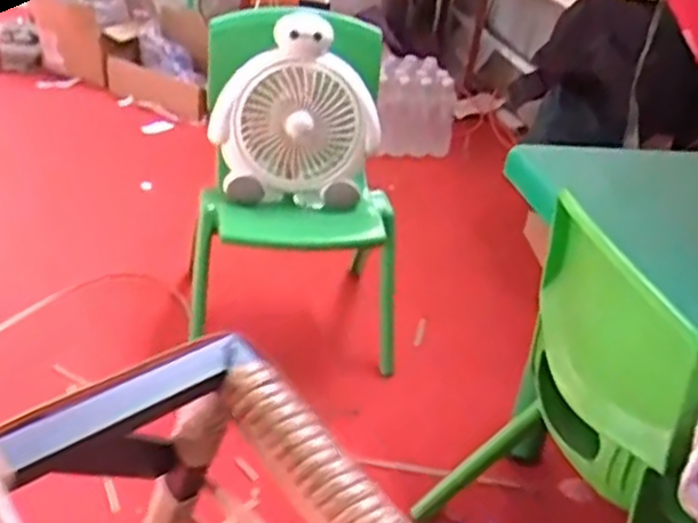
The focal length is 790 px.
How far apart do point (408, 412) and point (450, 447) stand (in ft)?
0.358

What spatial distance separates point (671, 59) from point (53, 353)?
116.6 cm

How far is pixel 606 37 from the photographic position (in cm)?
156.0

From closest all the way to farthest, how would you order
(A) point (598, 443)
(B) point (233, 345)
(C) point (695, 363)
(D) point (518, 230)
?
1. (B) point (233, 345)
2. (C) point (695, 363)
3. (A) point (598, 443)
4. (D) point (518, 230)

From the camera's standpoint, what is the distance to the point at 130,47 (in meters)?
2.514

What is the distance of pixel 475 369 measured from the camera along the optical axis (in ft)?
4.265

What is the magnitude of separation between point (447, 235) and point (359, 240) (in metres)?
0.695

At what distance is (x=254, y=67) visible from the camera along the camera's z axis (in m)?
1.237

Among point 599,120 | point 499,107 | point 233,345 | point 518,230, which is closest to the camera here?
point 233,345

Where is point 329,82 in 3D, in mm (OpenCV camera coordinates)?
(-31, -283, 1256)

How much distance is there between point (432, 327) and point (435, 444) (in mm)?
336

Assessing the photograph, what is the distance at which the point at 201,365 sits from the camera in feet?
1.092

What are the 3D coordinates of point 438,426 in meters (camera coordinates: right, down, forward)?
(0.139, 0.258, 1.239)

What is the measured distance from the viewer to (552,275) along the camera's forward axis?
2.947 feet

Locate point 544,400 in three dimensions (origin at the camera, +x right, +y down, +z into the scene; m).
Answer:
(0.208, 0.148, 0.843)

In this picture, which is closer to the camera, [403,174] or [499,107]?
[403,174]

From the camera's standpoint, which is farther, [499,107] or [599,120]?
[499,107]

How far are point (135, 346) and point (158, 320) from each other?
0.099m

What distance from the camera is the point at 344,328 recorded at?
1.481m

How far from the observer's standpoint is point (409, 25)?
9.191 ft

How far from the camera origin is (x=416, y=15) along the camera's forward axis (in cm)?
283.3

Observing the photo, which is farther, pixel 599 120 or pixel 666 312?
pixel 599 120

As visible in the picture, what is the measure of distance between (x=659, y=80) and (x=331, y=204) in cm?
64.0
